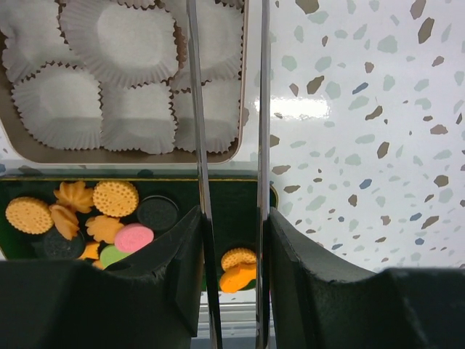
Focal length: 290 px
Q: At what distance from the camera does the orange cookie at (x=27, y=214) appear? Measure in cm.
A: About 30.9 cm
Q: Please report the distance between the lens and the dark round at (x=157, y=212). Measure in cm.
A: About 31.7 cm
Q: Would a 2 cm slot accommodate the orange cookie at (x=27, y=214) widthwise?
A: No
